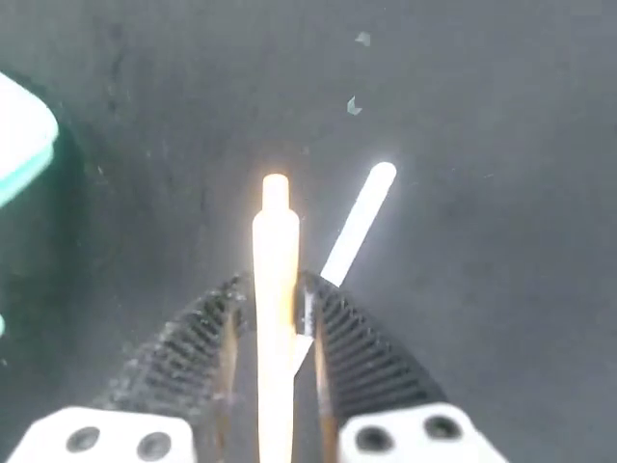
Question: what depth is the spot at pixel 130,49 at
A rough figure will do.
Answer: 222 millimetres

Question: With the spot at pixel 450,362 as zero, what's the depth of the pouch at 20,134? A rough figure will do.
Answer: -63 millimetres

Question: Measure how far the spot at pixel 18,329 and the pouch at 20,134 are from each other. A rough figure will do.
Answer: 107 millimetres

